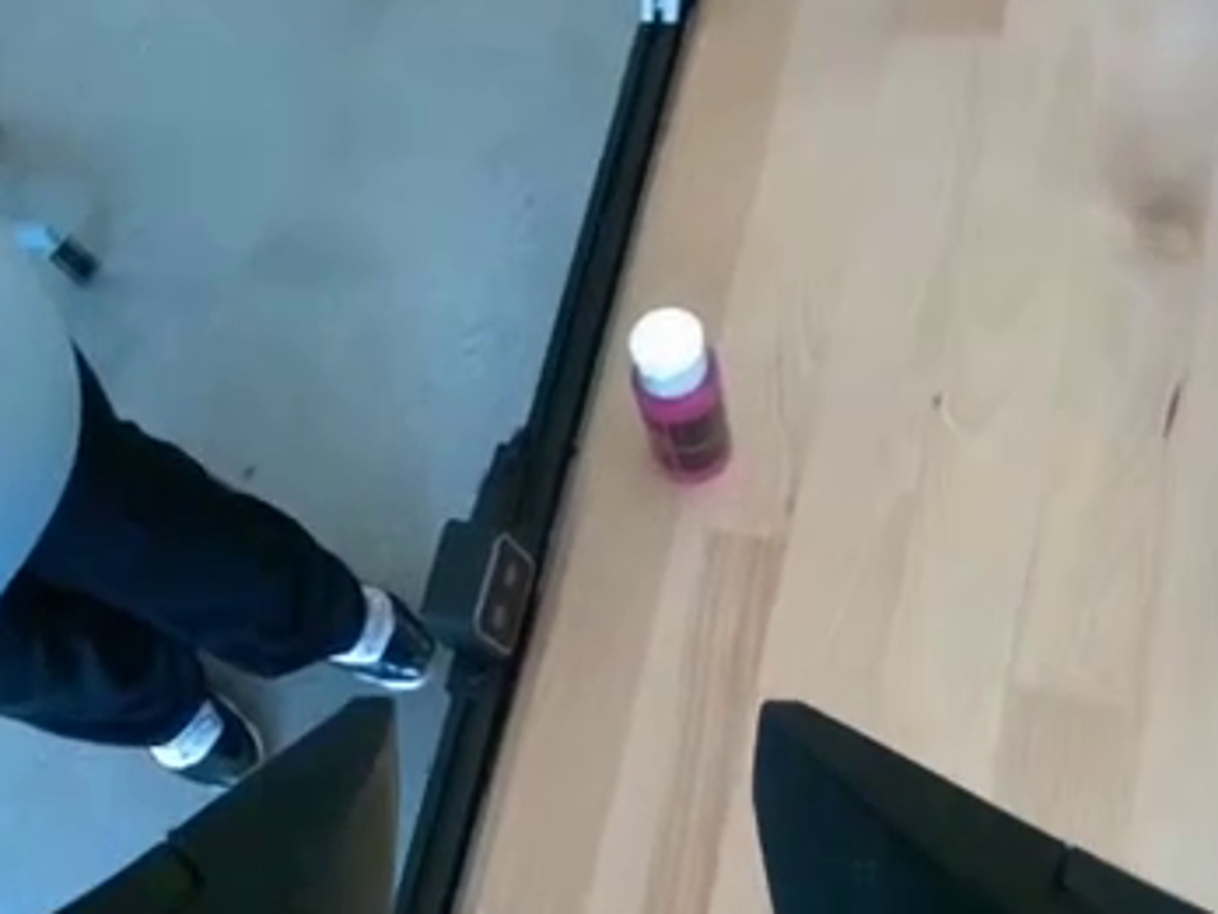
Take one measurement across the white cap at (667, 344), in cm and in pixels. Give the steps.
Real span ≈ 3.2 cm
Edges: (656, 309), (683, 392)
Span in pixels = √((683 − 656)² + (392 − 309)²) = 87 px
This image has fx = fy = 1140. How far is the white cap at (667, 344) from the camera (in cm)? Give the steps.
Distance from the camera = focal length × real span / span in pixels = 1140 × 3.2 / 87 = 41.9 cm
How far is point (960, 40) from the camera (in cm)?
52.8
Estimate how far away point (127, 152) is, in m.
1.801
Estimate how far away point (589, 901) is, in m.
0.456
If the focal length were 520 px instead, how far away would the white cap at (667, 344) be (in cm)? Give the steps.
Distance from the camera = focal length × real span / span in pixels = 520 × 3.2 / 87 = 19.1 cm
